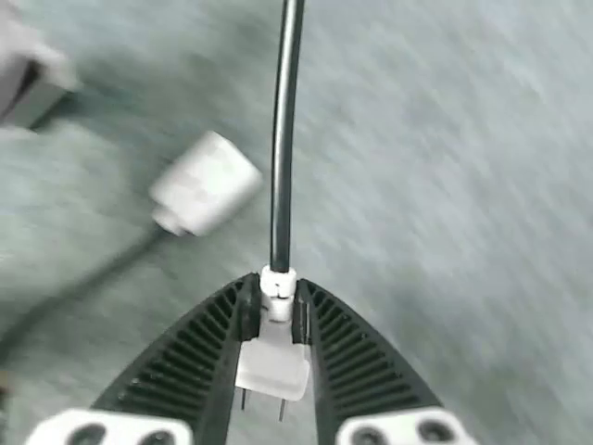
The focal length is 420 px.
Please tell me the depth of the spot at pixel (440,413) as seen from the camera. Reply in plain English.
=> The estimated depth of the spot at pixel (440,413) from the camera is 3.0 in.
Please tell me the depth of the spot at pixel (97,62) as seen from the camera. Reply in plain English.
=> The estimated depth of the spot at pixel (97,62) from the camera is 10.6 in.
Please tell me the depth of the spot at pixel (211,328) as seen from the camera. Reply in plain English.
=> The estimated depth of the spot at pixel (211,328) from the camera is 4.2 in.
